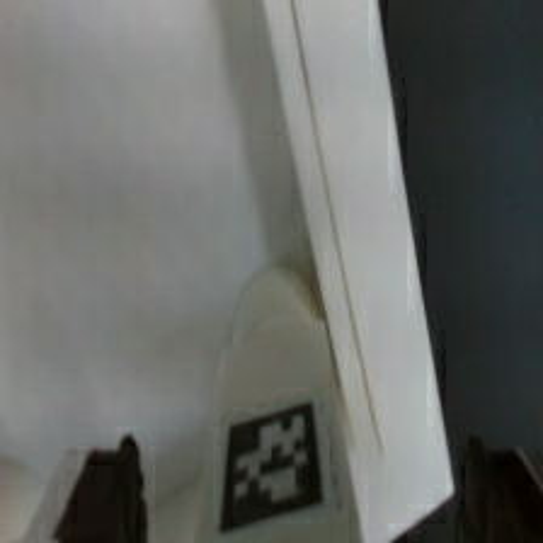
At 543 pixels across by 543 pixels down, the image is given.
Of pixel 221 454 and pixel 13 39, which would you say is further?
pixel 13 39

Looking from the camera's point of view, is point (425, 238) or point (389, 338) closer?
point (389, 338)

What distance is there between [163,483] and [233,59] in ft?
0.320

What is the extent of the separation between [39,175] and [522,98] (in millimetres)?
170

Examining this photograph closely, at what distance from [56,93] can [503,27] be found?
0.151 metres

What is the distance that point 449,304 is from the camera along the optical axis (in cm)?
15.1

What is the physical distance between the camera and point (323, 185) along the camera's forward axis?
11.2 centimetres

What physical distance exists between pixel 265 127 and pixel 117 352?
0.073 m

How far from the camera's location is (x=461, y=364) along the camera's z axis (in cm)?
15.6

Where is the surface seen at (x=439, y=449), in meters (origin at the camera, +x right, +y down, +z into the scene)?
(0.056, 0.035, 0.130)

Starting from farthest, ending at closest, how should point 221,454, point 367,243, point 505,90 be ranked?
point 505,90
point 367,243
point 221,454

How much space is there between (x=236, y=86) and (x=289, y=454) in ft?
0.243

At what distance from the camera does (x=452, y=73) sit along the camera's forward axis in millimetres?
134

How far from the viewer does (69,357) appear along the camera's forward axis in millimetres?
144

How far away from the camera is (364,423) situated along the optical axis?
0.415ft

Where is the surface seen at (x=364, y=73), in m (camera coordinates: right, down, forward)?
(0.025, -0.030, 0.106)

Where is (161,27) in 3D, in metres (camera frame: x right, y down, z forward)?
(-0.037, -0.043, 0.124)

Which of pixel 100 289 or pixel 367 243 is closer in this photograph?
pixel 367 243

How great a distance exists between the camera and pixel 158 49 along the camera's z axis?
12.5 centimetres

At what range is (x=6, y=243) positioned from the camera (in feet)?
0.442

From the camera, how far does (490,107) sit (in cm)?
13.8

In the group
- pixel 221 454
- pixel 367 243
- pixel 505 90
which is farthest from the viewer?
pixel 505 90
